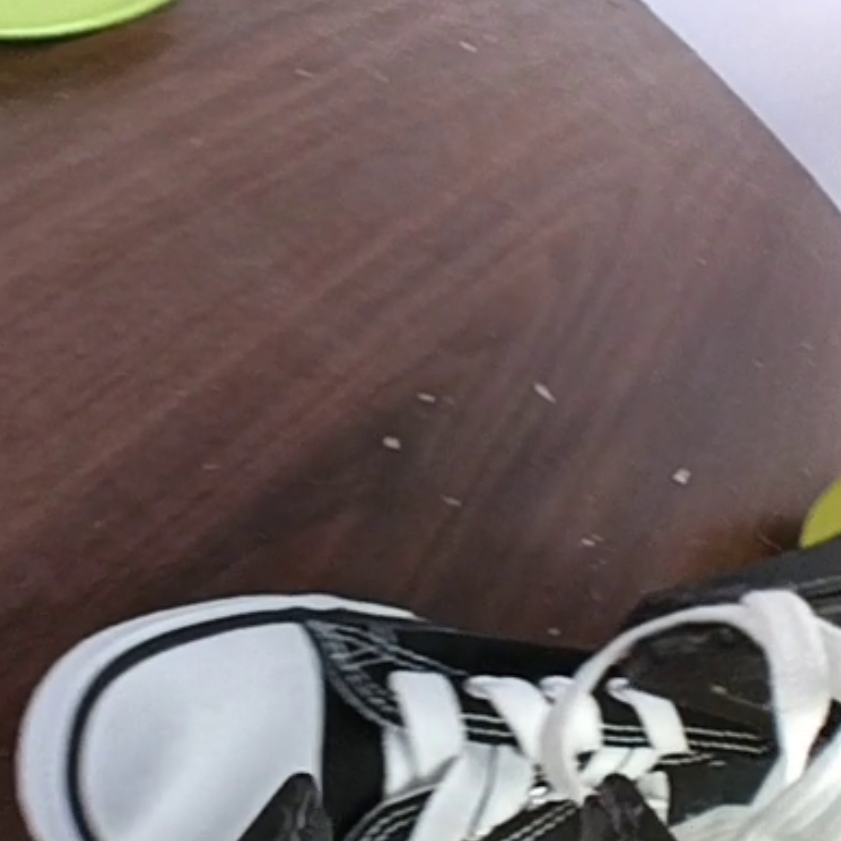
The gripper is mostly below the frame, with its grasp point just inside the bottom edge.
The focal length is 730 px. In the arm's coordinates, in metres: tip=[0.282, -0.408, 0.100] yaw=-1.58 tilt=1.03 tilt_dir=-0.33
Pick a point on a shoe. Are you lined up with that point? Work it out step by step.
Shoe: at (454, 746)
Spot straight below the gripper: (283, 805)
Gap right in the image ≈ 0.021 m
Gap up in the image ≈ 0.013 m
Image right, in the arm's axes = (cos(yaw), sin(yaw)) = (cos(-1.58), sin(-1.58)) = (-0.009, -1.000)
Image up, in the arm's axes = (-sin(yaw), cos(yaw)) = (1.000, -0.009)
Move = gap right × image right + gap up × image up = 0.021 × (-0.009, -1.000) + 0.013 × (1.000, -0.009) = (0.013, -0.021) m
Target = tip + move = (0.282, -0.408) + (0.013, -0.021) = (0.295, -0.429) m
Distance to move = √(0.013² + (-0.021)²) = 0.025 m
Lined up (within 0.02 m)? 0.025 ≥ 0.02, so no
